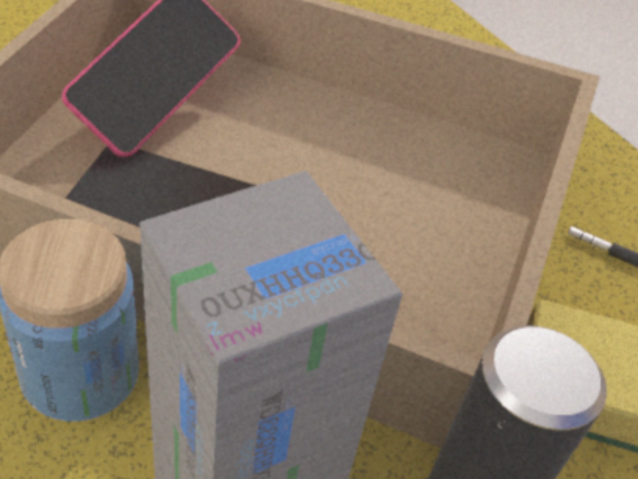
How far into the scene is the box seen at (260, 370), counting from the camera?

around 286mm

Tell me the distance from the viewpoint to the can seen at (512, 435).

around 374mm

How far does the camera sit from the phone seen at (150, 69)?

around 630mm

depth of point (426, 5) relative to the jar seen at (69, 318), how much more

around 419mm

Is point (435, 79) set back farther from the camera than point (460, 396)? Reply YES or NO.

YES

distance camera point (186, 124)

around 663mm

